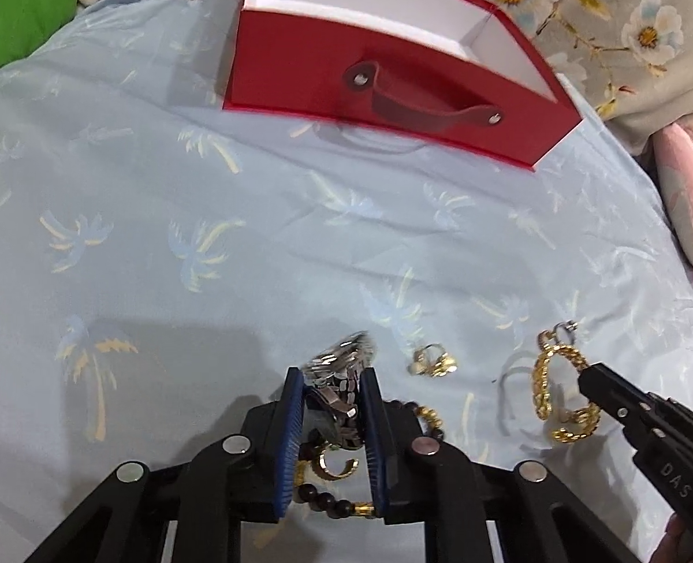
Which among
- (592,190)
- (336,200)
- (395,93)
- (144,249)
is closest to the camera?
(144,249)

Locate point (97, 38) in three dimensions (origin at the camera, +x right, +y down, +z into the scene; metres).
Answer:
(-0.276, -0.277, 0.254)

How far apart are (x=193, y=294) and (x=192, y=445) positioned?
7.1 centimetres

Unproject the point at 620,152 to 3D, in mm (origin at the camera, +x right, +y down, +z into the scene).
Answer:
(523, -245, 492)

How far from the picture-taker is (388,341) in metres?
0.176

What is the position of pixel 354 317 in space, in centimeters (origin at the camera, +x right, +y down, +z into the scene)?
(0.4, 1.8, 17.8)

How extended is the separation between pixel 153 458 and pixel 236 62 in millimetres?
248

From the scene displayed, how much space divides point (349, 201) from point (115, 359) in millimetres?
162

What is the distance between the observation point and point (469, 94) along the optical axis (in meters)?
0.253

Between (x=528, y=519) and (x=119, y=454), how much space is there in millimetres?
142

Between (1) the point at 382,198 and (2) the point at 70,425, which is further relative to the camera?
(1) the point at 382,198

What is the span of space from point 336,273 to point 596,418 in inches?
7.28

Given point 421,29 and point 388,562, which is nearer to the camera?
point 388,562

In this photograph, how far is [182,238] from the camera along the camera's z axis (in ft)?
0.566

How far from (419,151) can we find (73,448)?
12.18 inches

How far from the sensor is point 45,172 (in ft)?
0.537

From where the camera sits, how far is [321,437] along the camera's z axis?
0.424ft

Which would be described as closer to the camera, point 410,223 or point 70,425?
point 70,425

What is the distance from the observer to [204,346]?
147 millimetres

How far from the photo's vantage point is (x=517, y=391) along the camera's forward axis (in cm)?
18.3

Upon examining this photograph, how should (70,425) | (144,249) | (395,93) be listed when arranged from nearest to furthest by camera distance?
(70,425)
(144,249)
(395,93)

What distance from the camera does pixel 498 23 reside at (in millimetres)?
363

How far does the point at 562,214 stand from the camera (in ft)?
1.048
